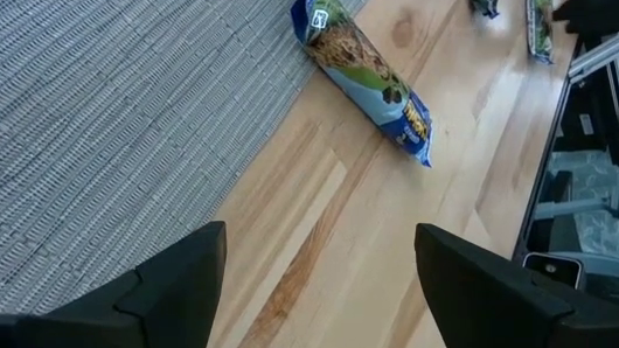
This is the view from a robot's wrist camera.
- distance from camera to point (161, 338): 6.4 cm
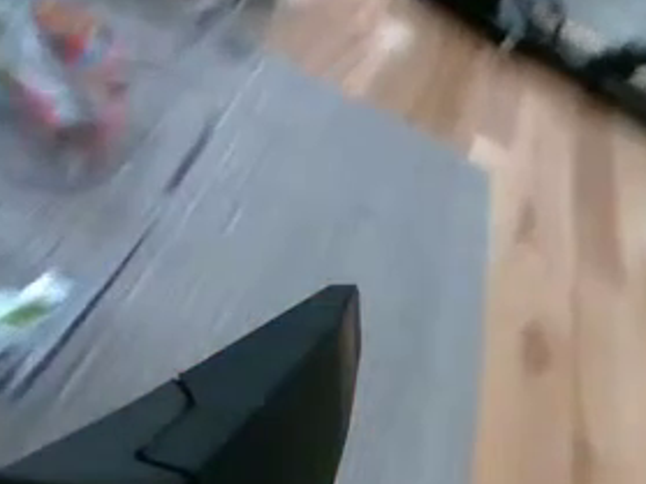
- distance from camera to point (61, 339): 30.1 cm
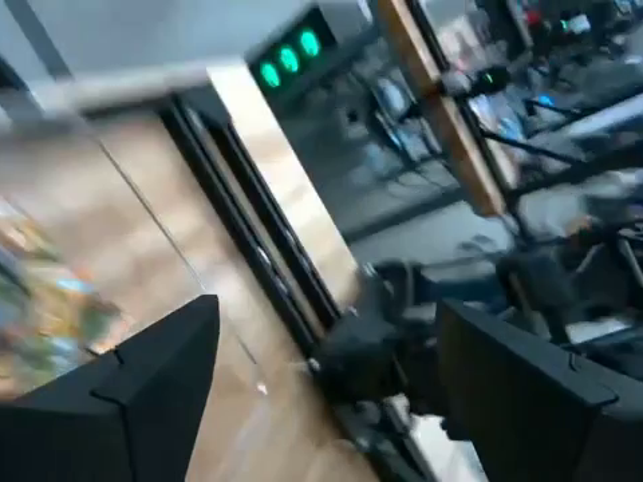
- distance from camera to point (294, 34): 130.8 cm
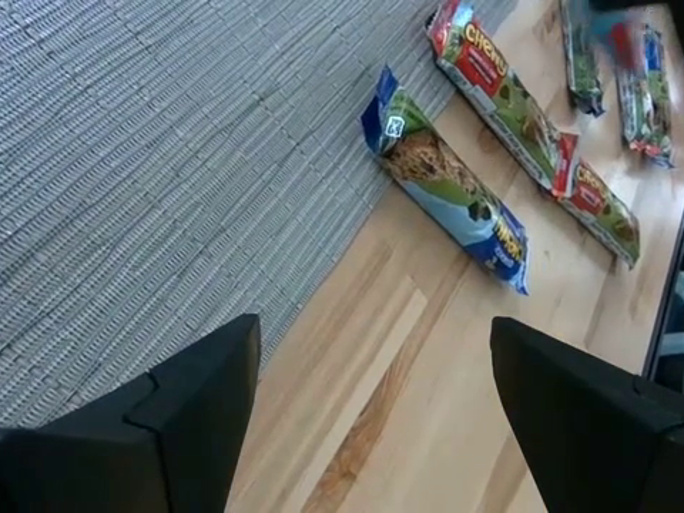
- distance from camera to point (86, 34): 13.2 cm
